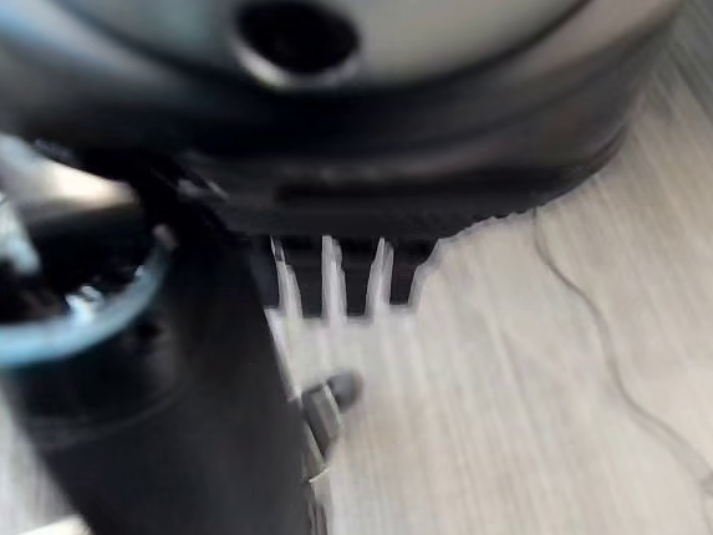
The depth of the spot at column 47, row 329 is 2.0 in.
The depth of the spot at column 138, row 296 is 2.2 in.
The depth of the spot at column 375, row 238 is 3.3 in.
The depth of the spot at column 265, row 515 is 3.0 in.
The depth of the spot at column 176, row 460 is 2.4 in.
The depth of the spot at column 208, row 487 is 2.6 in.
